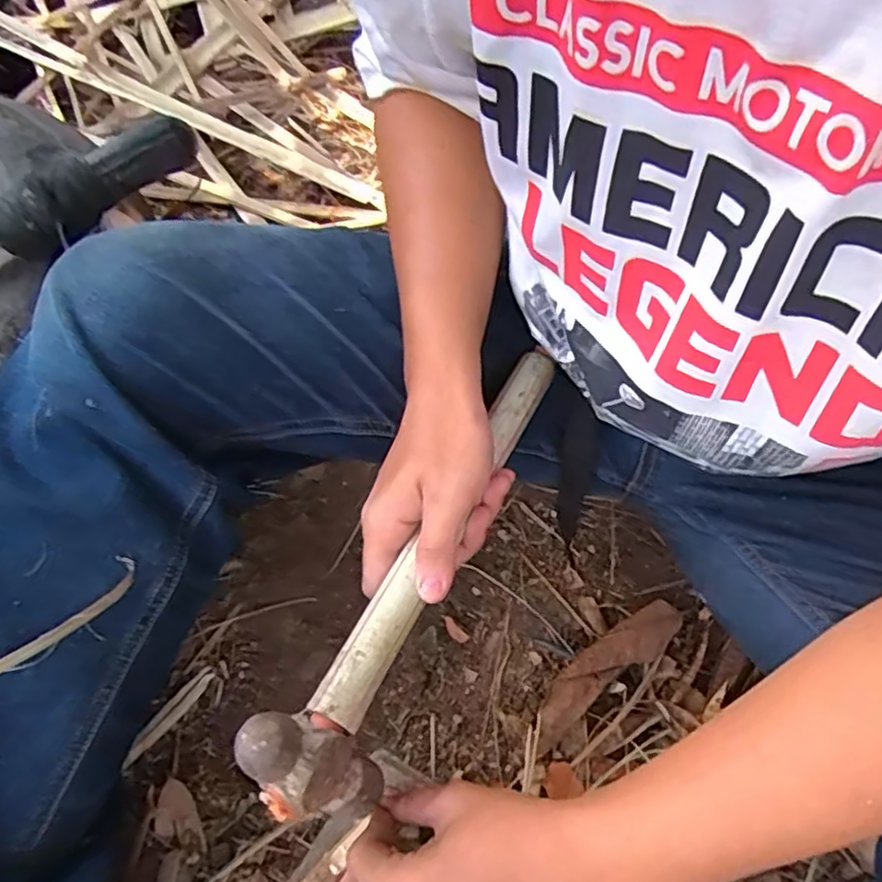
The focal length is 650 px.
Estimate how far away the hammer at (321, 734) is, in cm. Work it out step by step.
Edge pixels: (554, 366), (244, 775)
Real size across the line of sight ~ 27.7 cm
Size in the image = sqrt((554 - 244)**2 + (775 - 366)**2) = 513 px
Distance from the camera = focal length * real size / size in the image = 650 * 27.7 / 513 = 35.1 cm
